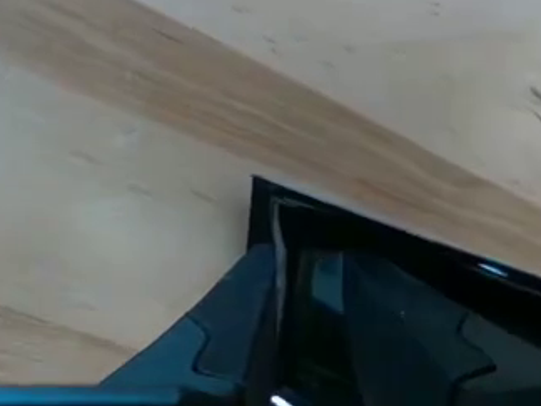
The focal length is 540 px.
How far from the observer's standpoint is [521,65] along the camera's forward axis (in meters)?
0.104

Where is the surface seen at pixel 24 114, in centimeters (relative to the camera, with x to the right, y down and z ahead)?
(-4.7, -1.7, 10.3)

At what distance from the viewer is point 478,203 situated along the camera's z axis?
4.60 inches

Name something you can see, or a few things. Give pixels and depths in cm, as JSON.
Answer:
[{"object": "small square plate", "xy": [536, 321], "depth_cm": 12.6}]

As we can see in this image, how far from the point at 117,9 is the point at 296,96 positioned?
0.036 meters

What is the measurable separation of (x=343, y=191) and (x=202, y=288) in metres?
0.038

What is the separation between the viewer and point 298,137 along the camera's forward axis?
108 millimetres

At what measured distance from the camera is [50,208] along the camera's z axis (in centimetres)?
11.2

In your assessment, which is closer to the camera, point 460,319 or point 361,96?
point 460,319

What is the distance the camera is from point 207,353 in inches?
2.59

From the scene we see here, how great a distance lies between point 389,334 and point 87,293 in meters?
0.070

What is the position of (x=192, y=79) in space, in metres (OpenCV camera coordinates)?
(-0.015, -0.023, 0.102)

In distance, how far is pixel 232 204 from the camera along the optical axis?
11.4cm

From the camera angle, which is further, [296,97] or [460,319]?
[296,97]

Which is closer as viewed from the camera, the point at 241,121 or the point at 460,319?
the point at 460,319

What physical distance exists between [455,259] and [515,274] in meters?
0.016

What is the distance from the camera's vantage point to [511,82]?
0.106 meters

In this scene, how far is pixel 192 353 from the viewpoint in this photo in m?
0.066
